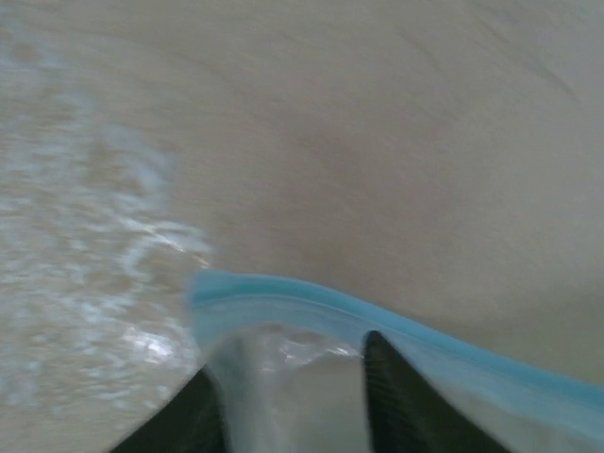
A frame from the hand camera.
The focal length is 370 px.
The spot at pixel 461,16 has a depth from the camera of nine centimetres.
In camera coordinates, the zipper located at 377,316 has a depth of ten centimetres.
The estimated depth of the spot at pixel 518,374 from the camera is ten centimetres.
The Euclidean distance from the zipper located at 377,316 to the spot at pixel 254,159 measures six centimetres.
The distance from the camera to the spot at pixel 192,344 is eleven centimetres.
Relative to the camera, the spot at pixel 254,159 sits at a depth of ten centimetres.
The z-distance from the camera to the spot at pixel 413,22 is nine centimetres.
